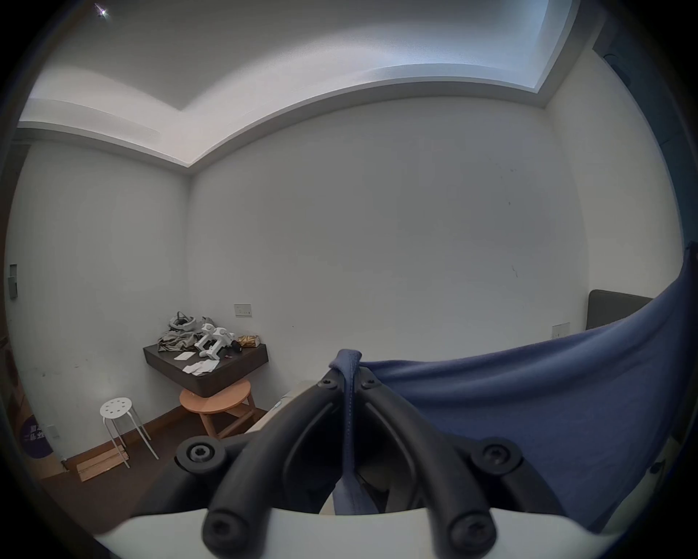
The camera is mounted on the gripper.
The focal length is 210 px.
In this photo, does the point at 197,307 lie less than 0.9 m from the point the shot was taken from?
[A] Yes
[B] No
[B]
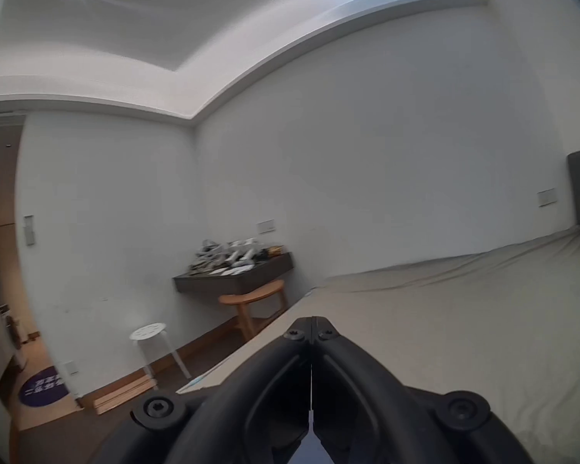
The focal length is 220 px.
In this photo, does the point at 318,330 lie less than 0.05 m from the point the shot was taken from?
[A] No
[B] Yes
[A]
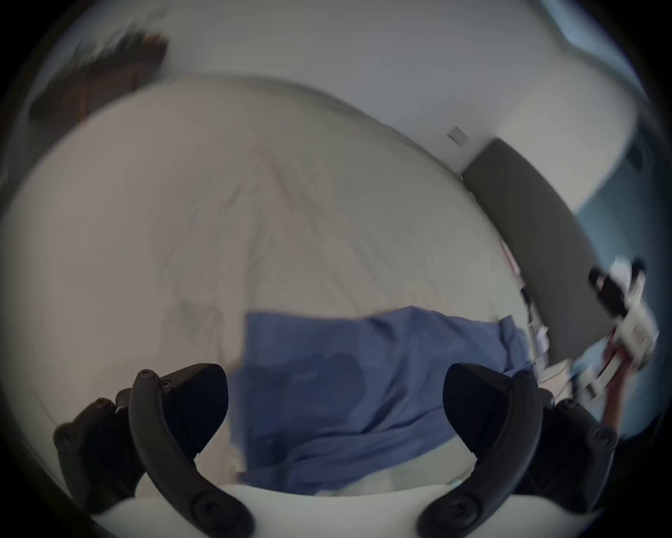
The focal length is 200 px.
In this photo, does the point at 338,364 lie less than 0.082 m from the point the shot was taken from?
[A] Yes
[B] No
[B]
